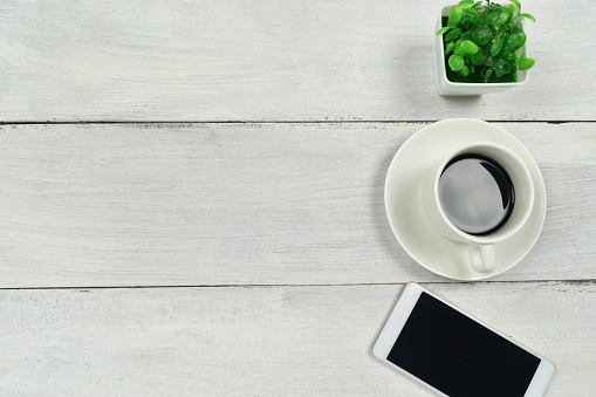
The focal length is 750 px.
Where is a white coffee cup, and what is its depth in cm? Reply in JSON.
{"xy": [502, 232], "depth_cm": 60.6}
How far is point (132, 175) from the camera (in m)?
0.672
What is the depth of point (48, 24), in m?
0.677
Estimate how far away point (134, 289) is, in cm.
66.6
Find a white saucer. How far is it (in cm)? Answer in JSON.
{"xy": [416, 217], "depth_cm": 64.4}
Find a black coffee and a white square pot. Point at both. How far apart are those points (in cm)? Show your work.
Black coffee: pixel (475, 193), depth ≈ 63.2 cm
White square pot: pixel (466, 87), depth ≈ 63.6 cm
Gap in the image plane ≈ 9.0 cm
Depth gap = 63.6 - 63.2 = 0.4 cm
Straight-line distance = √(gap in the image plane² + depth gap²) = √(9.0² + 0.4²) = 9.0 cm
